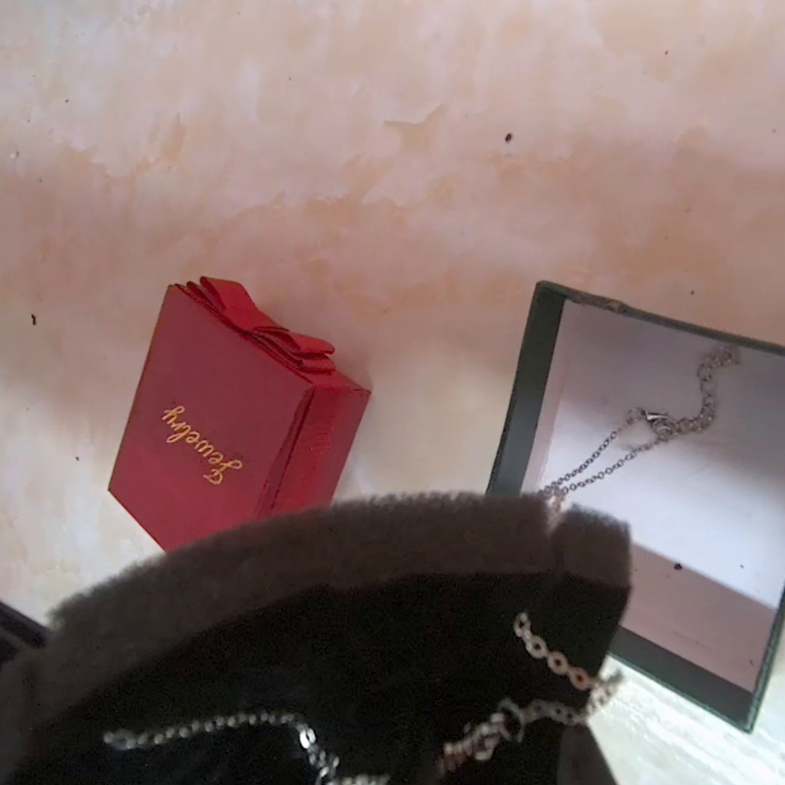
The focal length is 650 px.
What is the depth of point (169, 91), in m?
0.303
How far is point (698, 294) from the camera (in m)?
0.185
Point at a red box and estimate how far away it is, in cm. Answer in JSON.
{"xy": [249, 409], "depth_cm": 22.0}
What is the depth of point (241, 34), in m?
0.280
